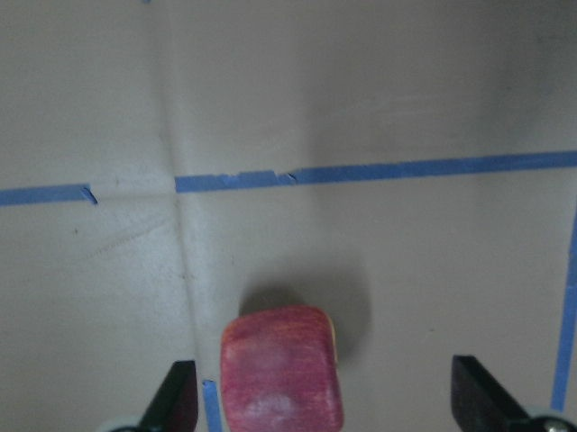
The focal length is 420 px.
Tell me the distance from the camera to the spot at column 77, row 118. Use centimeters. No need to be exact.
24
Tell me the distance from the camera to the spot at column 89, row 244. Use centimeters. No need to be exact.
26
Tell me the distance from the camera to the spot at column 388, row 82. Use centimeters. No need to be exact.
24
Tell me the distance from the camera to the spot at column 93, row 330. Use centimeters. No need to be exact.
28
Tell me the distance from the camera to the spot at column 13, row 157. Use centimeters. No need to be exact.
24
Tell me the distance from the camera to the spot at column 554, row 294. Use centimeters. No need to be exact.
27
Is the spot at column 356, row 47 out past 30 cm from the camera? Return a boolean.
false
